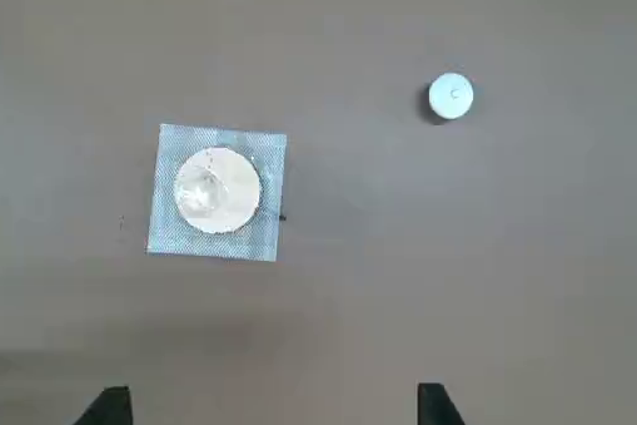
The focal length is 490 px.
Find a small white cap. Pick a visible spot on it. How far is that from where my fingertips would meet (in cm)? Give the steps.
Where the fingertips would meet: pixel (279, 387), depth ≈ 15.6 cm
Small white cap: pixel (449, 90), depth ≈ 57.0 cm
Ahead = object depth - fingertip depth = 57.0 - 15.6 = 41.4 cm
Right of the fingertips ≈ 17.8 cm
Down from the fingertips ≈ -20.4 cm
Straight-line distance = sqrt(ahead^2 + right^2 + down^2) = sqrt(41.4^2 + 17.8^2 + (-20.4)^2) = 49.5 cm
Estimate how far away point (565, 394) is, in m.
0.610
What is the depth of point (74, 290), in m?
0.607
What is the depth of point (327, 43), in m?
0.601
